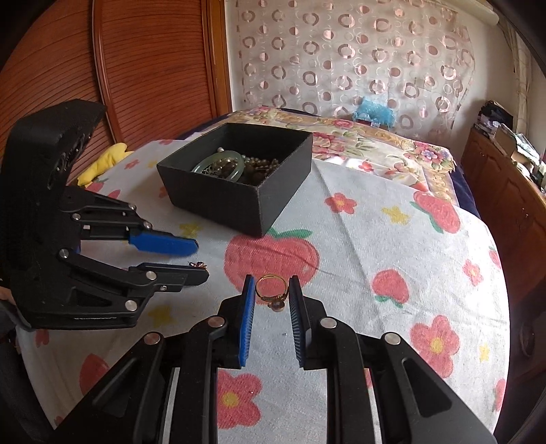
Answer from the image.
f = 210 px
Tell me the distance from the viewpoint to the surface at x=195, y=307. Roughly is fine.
The distance from the camera to the surface at x=195, y=307 is 15 centimetres.

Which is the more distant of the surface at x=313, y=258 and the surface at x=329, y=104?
Of the surface at x=313, y=258 and the surface at x=329, y=104, the one with the larger depth is the surface at x=329, y=104.

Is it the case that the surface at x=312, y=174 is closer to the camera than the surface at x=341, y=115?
yes

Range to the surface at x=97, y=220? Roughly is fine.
From the lens, the surface at x=97, y=220 is about 11 centimetres away.

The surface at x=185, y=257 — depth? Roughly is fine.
The image puts the surface at x=185, y=257 at a depth of 18 centimetres.

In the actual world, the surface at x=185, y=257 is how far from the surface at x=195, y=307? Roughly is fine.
From the surface at x=185, y=257 to the surface at x=195, y=307 it is 5 centimetres.

